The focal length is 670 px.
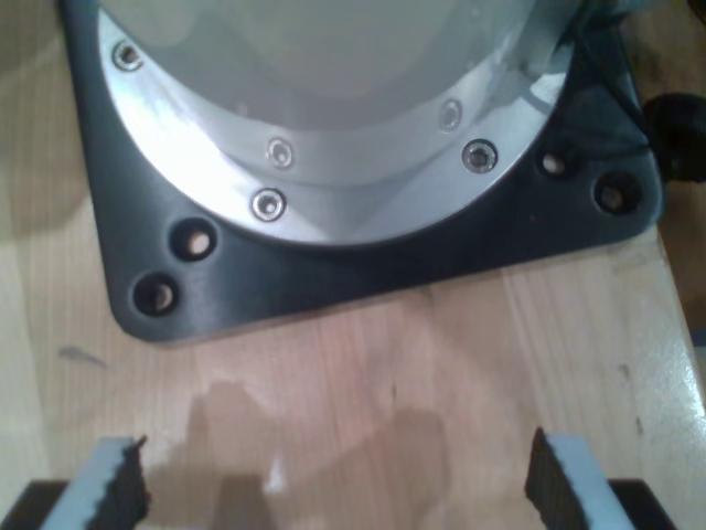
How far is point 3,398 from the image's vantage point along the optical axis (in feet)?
0.592

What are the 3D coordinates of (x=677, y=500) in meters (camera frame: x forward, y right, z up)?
(0.170, 0.081, -0.058)

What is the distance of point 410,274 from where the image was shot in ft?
0.578

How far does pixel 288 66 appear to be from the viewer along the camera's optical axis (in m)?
0.109

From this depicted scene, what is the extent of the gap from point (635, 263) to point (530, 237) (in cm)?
2.9

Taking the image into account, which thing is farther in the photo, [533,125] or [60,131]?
[60,131]

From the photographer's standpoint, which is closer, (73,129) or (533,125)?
(533,125)

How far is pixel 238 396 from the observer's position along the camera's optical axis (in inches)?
7.00

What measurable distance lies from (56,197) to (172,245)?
3.7 cm

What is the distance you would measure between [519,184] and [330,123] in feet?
0.222

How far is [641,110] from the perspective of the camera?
0.581 ft

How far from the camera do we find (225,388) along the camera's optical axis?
0.585ft

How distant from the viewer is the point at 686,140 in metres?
0.178

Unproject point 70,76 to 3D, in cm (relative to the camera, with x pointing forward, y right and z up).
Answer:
(19.2, -8.0, 5.5)

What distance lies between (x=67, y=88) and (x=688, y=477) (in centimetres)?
19.6

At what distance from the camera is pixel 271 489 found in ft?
0.572

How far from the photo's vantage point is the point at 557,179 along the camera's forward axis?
178mm

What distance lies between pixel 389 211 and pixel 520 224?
3.6cm

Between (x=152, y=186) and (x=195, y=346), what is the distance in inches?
1.74

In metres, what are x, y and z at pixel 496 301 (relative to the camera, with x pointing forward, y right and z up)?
(0.178, 0.038, -0.008)
